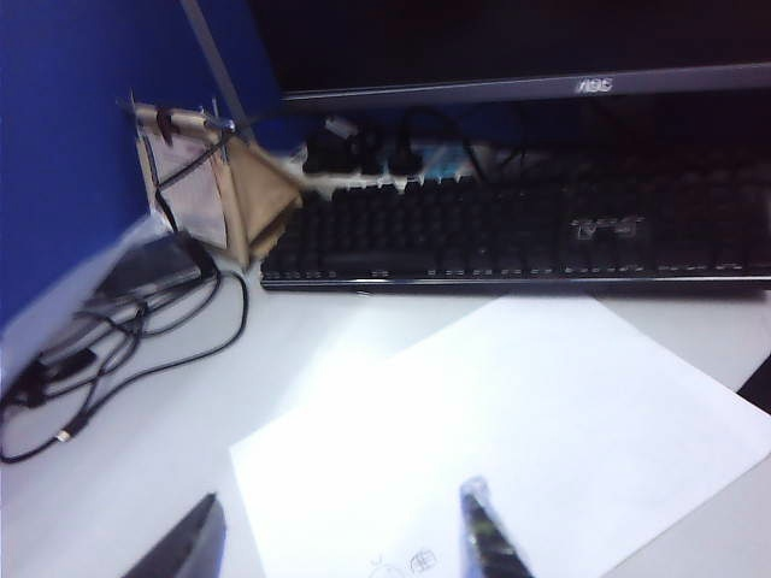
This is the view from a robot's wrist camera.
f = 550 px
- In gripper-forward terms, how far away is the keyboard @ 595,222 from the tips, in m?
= 0.330
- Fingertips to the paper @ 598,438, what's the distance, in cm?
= 27.6
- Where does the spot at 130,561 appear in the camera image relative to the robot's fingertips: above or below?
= below
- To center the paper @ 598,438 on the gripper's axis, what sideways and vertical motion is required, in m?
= 0.129 to the right, 0.170 down
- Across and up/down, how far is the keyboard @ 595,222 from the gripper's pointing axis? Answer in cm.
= 15.9 to the right, 9.7 down
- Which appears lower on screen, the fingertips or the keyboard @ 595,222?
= the fingertips
